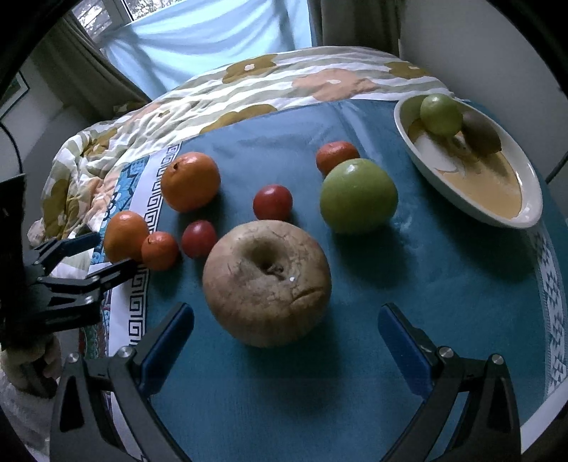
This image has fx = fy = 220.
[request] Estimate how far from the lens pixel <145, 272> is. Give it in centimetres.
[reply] 18.5 centimetres from the camera.
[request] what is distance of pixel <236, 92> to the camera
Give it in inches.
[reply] It's 26.8 inches away.
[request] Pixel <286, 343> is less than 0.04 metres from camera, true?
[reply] no
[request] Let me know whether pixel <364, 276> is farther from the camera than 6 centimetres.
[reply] yes
